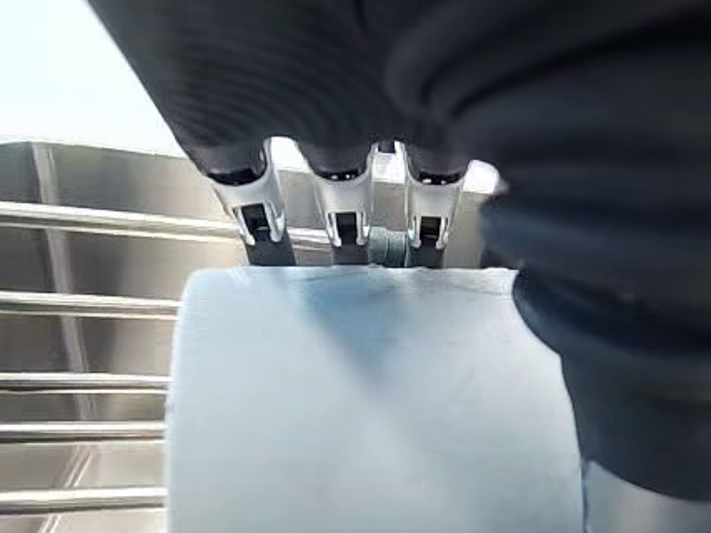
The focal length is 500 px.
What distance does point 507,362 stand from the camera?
0.285 feet

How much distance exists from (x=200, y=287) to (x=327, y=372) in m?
0.030

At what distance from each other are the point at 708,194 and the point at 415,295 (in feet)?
0.193

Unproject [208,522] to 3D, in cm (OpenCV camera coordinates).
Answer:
(-2.4, 4.3, 8.4)

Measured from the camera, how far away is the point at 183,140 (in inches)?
3.85

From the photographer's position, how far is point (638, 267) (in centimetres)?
4.8

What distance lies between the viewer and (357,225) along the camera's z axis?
0.560 feet

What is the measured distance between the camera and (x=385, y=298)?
0.316 ft

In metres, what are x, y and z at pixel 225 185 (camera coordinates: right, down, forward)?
(-0.031, -0.019, 0.133)

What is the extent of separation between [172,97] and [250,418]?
5.0cm

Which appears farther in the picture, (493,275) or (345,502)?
(493,275)

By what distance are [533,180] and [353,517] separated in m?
0.060

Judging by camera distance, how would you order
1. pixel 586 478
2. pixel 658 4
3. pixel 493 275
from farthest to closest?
1. pixel 493 275
2. pixel 586 478
3. pixel 658 4

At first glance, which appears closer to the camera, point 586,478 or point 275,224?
point 586,478

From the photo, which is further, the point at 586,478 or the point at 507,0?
the point at 586,478

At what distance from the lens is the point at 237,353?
0.088 metres

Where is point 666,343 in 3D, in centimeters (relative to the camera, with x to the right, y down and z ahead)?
(3.4, 0.8, 5.1)

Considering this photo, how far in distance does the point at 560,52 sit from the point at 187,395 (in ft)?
0.245

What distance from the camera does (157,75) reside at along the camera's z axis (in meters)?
0.079

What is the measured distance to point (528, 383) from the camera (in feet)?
0.278

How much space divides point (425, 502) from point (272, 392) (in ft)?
0.102

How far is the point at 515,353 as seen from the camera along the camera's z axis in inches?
3.47

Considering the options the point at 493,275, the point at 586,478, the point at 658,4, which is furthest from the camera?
the point at 493,275
